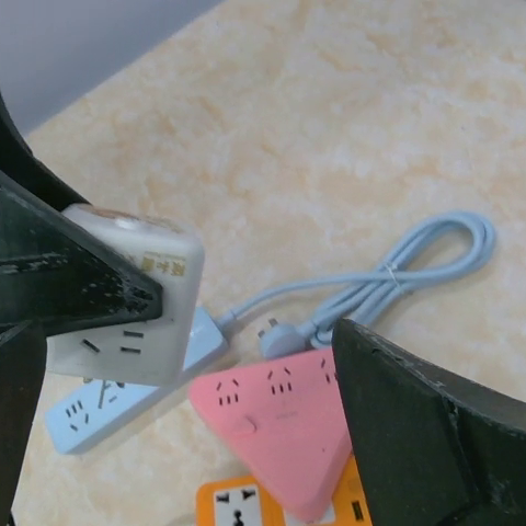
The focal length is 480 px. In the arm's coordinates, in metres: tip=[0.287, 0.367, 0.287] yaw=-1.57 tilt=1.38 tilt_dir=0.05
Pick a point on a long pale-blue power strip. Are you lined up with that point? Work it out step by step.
Long pale-blue power strip: at (104, 404)
Where the gripper would land if it went straight down: (275, 438)
Error right in the image ~ -0.148 m
Error up in the image ~ 0.038 m
Image right, in the arm's axes = (cos(yaw), sin(yaw)) = (cos(-1.57), sin(-1.57)) = (0.001, -1.000)
Image up, in the arm's axes = (-sin(yaw), cos(yaw)) = (1.000, 0.001)
Move = error right * image right + error up * image up = -0.148 * (0.001, -1.000) + 0.038 * (1.000, 0.001) = (0.038, 0.148) m
Goal = tip + move = (0.287, 0.367) + (0.038, 0.148) = (0.325, 0.515) m
Distance to move = sqrt(0.038**2 + 0.148**2) = 0.153 m
Lined up (within 0.02 m)? 0.153 >= 0.02, so no
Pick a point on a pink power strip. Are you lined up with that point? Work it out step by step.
Pink power strip: at (269, 402)
Where the gripper would land if it went straight down: (275, 438)
Error right in the image ~ -0.004 m
Error up in the image ~ 0.027 m
Image right, in the arm's axes = (cos(yaw), sin(yaw)) = (cos(-1.57), sin(-1.57)) = (0.001, -1.000)
Image up, in the arm's axes = (-sin(yaw), cos(yaw)) = (1.000, 0.001)
Move = error right * image right + error up * image up = -0.004 * (0.001, -1.000) + 0.027 * (1.000, 0.001) = (0.027, 0.004) m
Goal = tip + move = (0.287, 0.367) + (0.027, 0.004) = (0.314, 0.371) m
Distance to move = sqrt(0.027**2 + 0.004**2) = 0.027 m
Lined up (within 0.02 m)? 0.027 >= 0.02, so no
